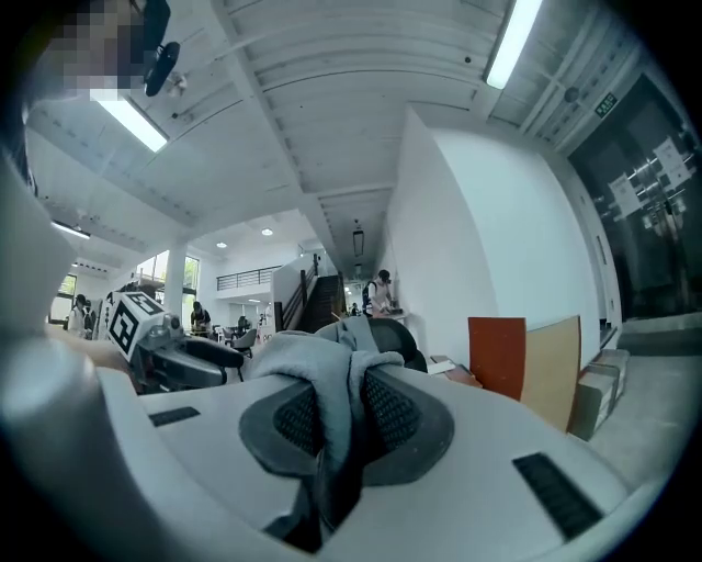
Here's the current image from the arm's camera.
### Length of the straight line joining the surface at (279, 302) and the surface at (423, 155)?
[A] 3.9m
[B] 2.7m
A

### What depth would a depth sensor at the camera report for the surface at (373, 249)?
[A] 4.8m
[B] 2.4m
A

### depth of the surface at (370, 243)
[A] 20.9m
[B] 2.0m
[C] 9.5m
[D] 4.3m
D

### What distance is the surface at (279, 302) from the camera at?
[A] 3.8m
[B] 16.1m
[C] 32.9m
[D] 7.9m
A

### I need to know which of the surface at (423, 155) and the surface at (463, 237) is farther from the camera.
[A] the surface at (423, 155)
[B] the surface at (463, 237)
A

### How far into the scene is the surface at (416, 145), counting from the camera?
[A] 0.8m
[B] 1.2m
[C] 0.5m
B

